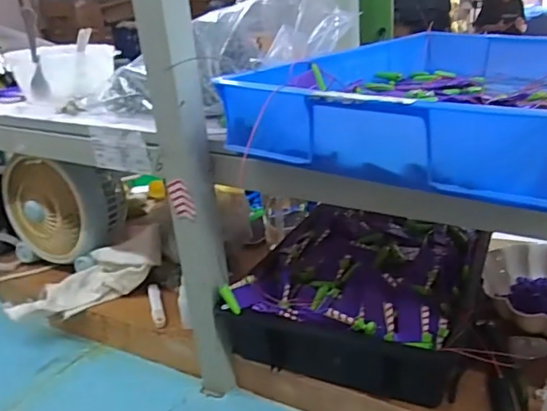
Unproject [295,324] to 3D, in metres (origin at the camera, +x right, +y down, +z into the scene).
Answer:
(0.028, 0.145, 0.631)

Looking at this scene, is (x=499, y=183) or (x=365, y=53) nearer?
(x=499, y=183)

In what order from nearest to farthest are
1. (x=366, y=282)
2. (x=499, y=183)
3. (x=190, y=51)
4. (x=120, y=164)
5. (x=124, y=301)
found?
1. (x=499, y=183)
2. (x=190, y=51)
3. (x=366, y=282)
4. (x=120, y=164)
5. (x=124, y=301)

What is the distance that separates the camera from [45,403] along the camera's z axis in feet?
2.544

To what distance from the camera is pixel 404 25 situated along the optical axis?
126.1cm

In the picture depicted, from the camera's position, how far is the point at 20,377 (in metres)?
0.845

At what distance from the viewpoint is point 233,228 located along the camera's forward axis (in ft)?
2.898

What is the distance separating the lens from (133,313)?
84.2 cm

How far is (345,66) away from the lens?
0.694 meters

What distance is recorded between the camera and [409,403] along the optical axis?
59.2 cm

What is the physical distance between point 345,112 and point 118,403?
1.759ft

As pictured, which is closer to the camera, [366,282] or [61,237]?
[366,282]

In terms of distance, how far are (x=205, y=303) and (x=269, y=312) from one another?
0.092m

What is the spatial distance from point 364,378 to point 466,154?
1.081 feet

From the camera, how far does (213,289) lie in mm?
671

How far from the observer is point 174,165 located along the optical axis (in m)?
0.623

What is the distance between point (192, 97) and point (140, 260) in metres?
0.366

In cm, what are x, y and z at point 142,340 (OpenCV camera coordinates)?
(-19.5, 20.5, 81.7)

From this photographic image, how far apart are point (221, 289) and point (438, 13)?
0.935 metres

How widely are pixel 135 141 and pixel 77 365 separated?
37.7cm

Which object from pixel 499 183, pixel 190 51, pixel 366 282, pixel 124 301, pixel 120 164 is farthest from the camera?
pixel 124 301

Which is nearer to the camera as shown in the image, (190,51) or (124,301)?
(190,51)

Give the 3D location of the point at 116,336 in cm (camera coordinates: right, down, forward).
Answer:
(-24.1, 20.5, 84.5)
